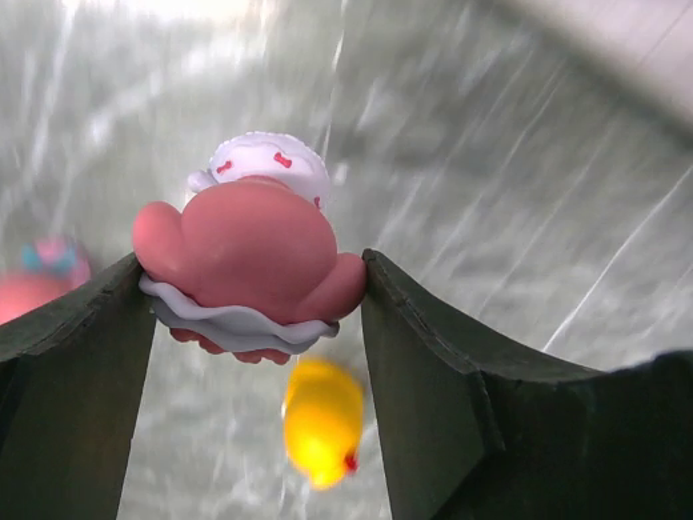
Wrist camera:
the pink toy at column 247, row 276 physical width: 0.05 metres.
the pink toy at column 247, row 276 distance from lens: 0.12 metres.
